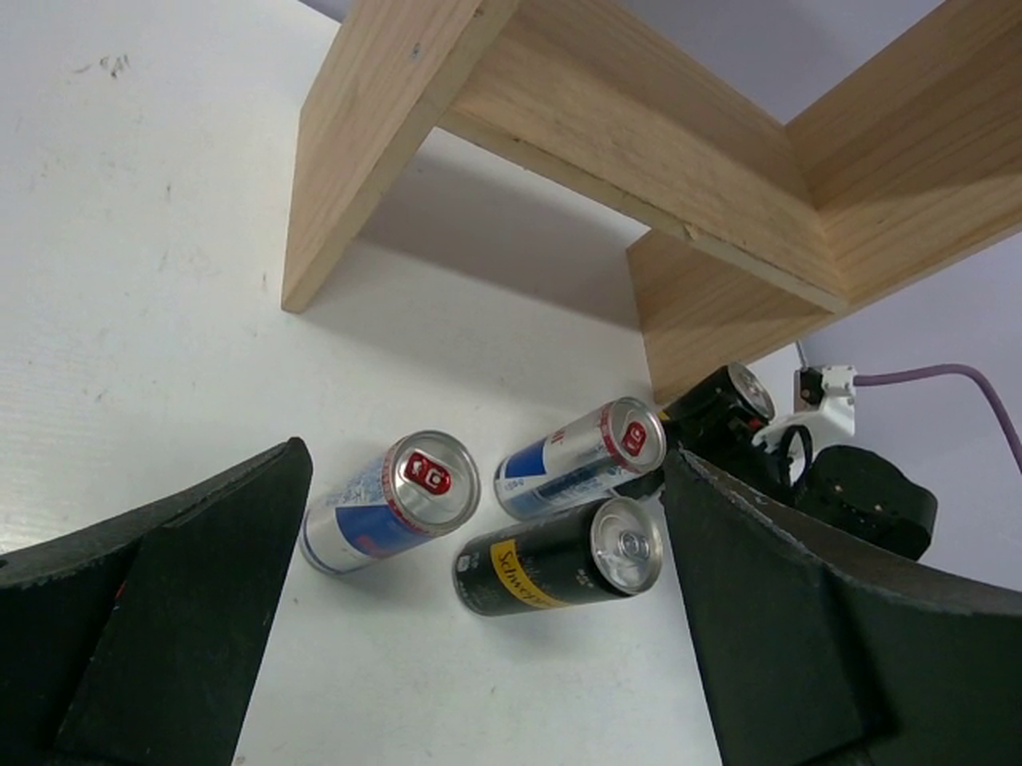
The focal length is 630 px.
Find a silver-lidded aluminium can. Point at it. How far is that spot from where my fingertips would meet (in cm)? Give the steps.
Where the fingertips would meet: pixel (483, 461), depth ≈ 14.9 cm
Silver-lidded aluminium can: pixel (412, 495), depth ≈ 30.3 cm
Ahead = object depth - fingertip depth = 30.3 - 14.9 = 15.4 cm
Right of the fingertips ≈ -4.0 cm
Down from the fingertips ≈ 3.5 cm
Straight-line distance = sqrt(ahead^2 + right^2 + down^2) = sqrt(15.4^2 + (-4.0)^2 + 3.5^2) = 16.3 cm
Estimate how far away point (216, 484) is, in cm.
11.4
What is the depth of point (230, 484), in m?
0.113
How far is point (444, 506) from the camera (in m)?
0.309
